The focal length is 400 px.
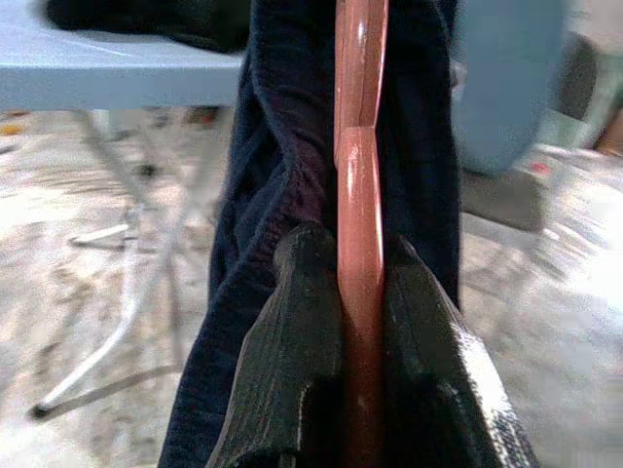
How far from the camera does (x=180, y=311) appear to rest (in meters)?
1.02

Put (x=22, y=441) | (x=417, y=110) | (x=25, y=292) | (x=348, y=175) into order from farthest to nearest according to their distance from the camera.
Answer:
(x=25, y=292)
(x=22, y=441)
(x=417, y=110)
(x=348, y=175)

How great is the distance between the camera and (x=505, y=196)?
2.980 ft

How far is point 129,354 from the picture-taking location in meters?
0.92

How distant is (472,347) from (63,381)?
1.01m

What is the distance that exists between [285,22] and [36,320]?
1091 millimetres

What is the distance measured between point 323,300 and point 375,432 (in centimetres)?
2.3

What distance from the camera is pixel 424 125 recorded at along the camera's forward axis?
123 mm

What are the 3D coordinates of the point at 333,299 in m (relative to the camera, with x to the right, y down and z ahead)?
(0.004, 0.012, 0.067)

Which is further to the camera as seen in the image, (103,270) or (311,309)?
(103,270)

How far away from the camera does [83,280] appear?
3.476ft

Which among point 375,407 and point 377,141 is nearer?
point 375,407

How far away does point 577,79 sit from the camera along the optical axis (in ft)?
3.03

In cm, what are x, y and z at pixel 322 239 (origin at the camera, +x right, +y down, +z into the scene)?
(0.3, 0.2, 8.4)

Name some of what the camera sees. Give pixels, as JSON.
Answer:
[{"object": "pink hanger", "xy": [360, 185]}]

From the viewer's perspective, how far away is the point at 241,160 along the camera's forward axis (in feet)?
0.43

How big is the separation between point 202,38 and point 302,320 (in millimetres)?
449

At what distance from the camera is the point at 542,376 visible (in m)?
1.00
